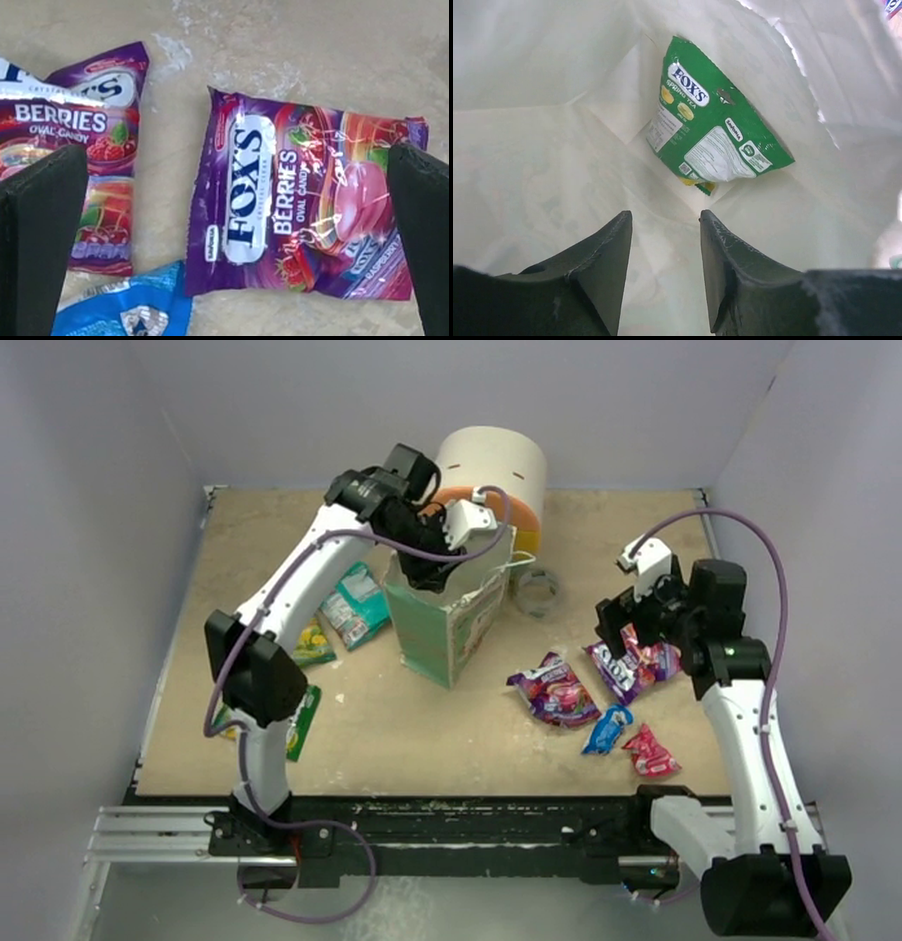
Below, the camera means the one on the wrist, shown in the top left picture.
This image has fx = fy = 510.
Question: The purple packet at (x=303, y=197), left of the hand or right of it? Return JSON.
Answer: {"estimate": "right"}

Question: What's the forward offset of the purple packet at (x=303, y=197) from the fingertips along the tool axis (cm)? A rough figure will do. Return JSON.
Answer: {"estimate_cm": 7}

